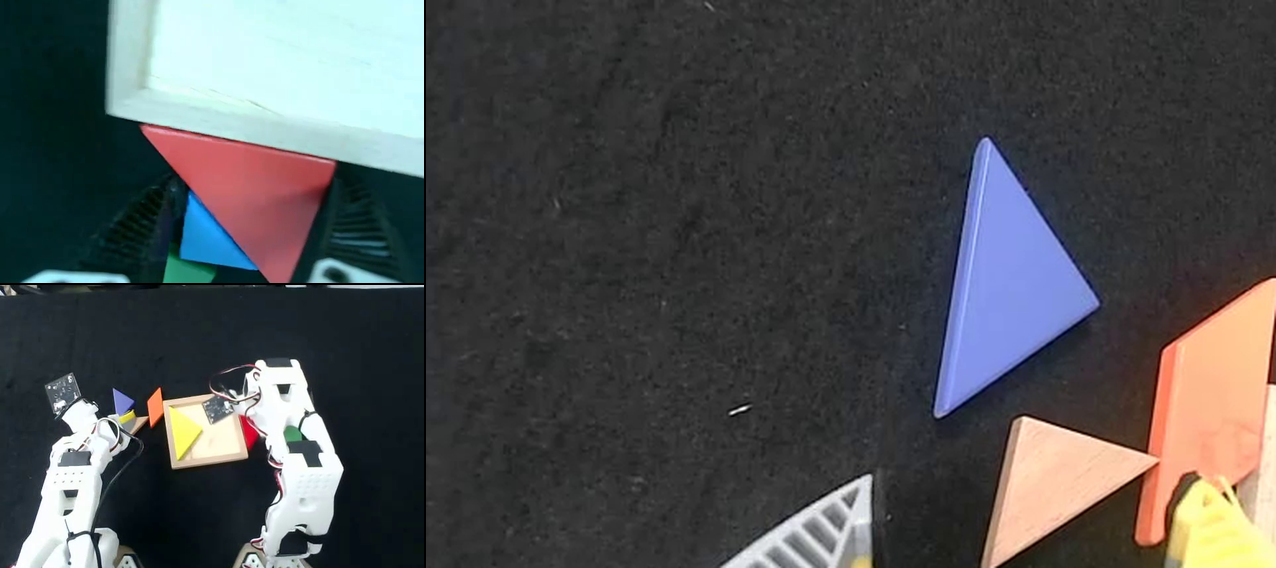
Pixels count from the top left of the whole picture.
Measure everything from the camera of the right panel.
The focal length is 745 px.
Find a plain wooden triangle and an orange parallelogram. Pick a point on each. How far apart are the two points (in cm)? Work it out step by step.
Plain wooden triangle: at (1059, 492), depth ≈ 17.0 cm
Orange parallelogram: at (1216, 402), depth ≈ 18.0 cm
Difference in the image plane ≈ 4.4 cm
Depth difference = 18.0 - 17.0 = 1.0 cm
Total distance = √(difference in the image plane² + depth difference²) = √(4.4² + 1.0²) = 4.5 cm
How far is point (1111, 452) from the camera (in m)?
0.174
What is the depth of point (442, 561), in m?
0.142
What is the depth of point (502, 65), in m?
0.160
